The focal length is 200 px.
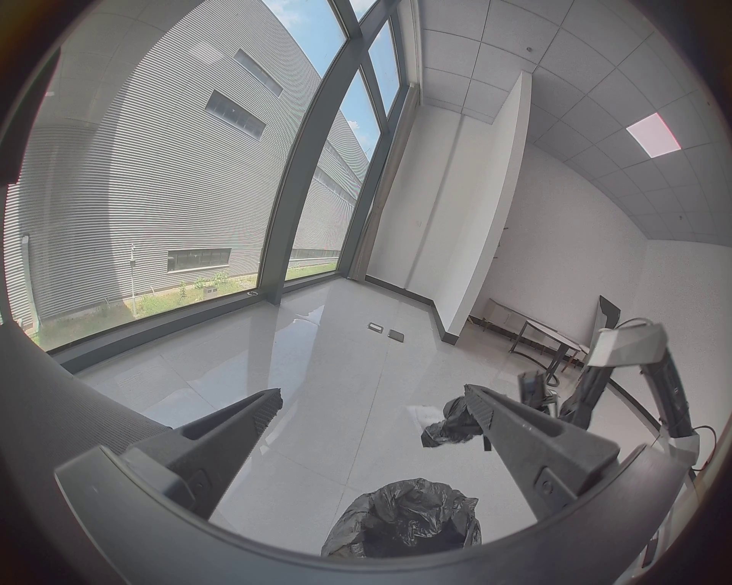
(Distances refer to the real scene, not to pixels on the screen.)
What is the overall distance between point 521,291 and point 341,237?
8.587 feet

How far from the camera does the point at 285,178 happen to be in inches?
41.93

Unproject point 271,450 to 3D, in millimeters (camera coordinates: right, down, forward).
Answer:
(-263, 439, 429)

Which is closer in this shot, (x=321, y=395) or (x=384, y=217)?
(x=321, y=395)

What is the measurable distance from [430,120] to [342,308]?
9.722ft

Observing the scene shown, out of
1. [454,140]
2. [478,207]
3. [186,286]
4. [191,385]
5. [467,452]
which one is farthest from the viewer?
[454,140]

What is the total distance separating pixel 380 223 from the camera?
272.1cm

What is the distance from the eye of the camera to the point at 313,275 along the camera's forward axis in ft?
6.678

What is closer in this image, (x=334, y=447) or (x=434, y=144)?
(x=334, y=447)

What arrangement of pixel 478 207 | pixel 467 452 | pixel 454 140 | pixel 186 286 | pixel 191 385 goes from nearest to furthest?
pixel 191 385 → pixel 467 452 → pixel 186 286 → pixel 478 207 → pixel 454 140

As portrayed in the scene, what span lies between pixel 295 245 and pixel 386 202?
1.680m

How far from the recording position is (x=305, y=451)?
0.465 metres

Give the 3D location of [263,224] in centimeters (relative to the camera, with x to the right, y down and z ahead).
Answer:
(-62.8, -42.6, 110.2)

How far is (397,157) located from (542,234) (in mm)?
2303

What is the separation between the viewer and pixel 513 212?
2.231 m

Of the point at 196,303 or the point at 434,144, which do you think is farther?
the point at 434,144

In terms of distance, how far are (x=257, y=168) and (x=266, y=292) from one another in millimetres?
768

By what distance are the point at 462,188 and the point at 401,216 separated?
94.5 centimetres

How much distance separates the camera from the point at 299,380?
0.732m

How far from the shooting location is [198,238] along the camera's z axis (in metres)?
0.705

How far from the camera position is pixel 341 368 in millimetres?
898

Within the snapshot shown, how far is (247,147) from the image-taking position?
2.411 ft

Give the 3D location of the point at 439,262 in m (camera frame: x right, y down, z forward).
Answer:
(1.026, -0.428, 2.634)
